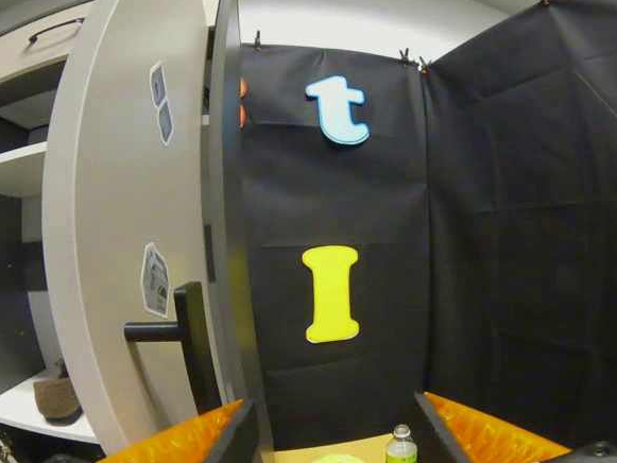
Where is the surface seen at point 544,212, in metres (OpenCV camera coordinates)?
(0.566, -0.060, 0.679)

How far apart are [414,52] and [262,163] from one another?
83.5cm

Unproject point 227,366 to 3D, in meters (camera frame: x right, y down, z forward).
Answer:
(-0.090, 0.166, 0.338)

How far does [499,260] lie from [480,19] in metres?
1.435

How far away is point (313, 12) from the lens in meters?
1.085

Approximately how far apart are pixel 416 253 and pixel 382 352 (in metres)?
0.389

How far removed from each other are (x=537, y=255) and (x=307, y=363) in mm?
750

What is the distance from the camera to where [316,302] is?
0.996 metres

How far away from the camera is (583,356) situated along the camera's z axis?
0.537 metres

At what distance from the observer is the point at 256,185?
0.975m

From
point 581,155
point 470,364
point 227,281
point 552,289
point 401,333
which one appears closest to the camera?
point 227,281

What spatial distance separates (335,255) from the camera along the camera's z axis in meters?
1.017

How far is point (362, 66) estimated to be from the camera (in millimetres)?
1094

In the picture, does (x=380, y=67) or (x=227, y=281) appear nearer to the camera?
(x=227, y=281)

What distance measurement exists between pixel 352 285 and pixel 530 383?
2.064ft

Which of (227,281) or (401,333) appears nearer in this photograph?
(227,281)

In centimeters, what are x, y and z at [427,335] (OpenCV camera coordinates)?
(41.1, 40.3, 107.5)

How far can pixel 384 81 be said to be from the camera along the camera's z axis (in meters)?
1.105

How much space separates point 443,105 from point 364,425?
1290 millimetres

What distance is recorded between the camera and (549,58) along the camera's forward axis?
0.584 m

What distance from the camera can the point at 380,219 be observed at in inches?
41.62

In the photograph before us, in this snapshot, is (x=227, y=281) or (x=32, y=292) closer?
(x=227, y=281)

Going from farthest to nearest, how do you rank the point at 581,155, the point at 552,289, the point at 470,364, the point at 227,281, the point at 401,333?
the point at 401,333 > the point at 470,364 > the point at 552,289 > the point at 581,155 > the point at 227,281
